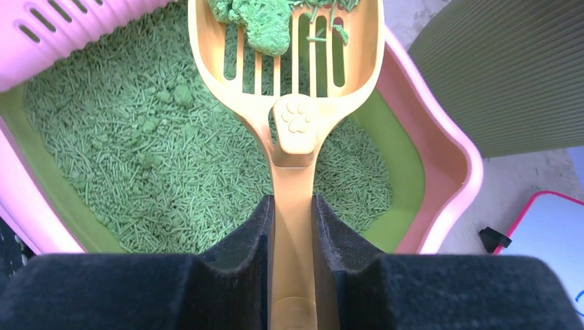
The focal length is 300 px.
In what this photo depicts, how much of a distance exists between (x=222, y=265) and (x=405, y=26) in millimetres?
443

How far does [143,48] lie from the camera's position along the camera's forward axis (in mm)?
271

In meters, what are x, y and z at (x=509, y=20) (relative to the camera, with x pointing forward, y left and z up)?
(0.257, -0.184, 0.130)

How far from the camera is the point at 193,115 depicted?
0.281 m

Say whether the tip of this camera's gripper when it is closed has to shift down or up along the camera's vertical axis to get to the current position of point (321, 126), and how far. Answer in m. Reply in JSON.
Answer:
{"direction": "up", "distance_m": 0.036}

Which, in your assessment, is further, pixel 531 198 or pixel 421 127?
pixel 531 198

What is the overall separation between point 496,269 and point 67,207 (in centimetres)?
27.5

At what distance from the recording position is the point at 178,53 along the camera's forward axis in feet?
0.920

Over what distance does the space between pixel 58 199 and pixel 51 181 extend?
0.019 m

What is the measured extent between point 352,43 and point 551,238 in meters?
0.377

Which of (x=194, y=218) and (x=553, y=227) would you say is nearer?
(x=194, y=218)

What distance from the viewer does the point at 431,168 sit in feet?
0.870

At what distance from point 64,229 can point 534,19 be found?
0.350 meters

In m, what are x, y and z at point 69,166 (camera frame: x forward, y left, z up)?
(0.245, 0.189, 0.003)

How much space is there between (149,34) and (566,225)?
0.527m

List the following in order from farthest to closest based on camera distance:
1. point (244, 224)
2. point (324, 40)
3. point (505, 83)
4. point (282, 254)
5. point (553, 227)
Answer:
point (553, 227) → point (505, 83) → point (324, 40) → point (282, 254) → point (244, 224)

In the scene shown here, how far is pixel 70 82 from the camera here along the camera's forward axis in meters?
0.256

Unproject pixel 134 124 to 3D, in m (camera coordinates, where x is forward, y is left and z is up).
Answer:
(0.261, 0.143, 0.040)

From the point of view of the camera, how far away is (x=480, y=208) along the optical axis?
40.7 cm

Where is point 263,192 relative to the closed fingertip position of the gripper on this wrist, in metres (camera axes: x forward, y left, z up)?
(0.137, 0.031, -0.007)

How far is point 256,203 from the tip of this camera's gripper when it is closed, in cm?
13.7

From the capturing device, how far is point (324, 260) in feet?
0.241

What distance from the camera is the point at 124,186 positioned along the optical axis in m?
0.253

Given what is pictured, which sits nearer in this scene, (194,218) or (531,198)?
(194,218)

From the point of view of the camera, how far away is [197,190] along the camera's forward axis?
27.1cm

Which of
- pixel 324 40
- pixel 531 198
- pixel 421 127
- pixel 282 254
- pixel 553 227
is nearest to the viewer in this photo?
pixel 282 254

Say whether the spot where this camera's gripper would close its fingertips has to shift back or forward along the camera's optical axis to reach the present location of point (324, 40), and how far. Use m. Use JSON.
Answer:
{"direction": "forward", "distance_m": 0.031}
